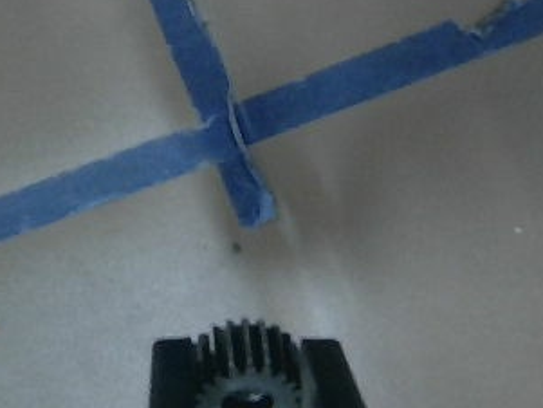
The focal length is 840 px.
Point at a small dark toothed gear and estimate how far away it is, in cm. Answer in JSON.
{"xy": [249, 370], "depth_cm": 15.0}
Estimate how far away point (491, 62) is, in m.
0.18
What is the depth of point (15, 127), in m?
0.20
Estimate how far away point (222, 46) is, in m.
0.19
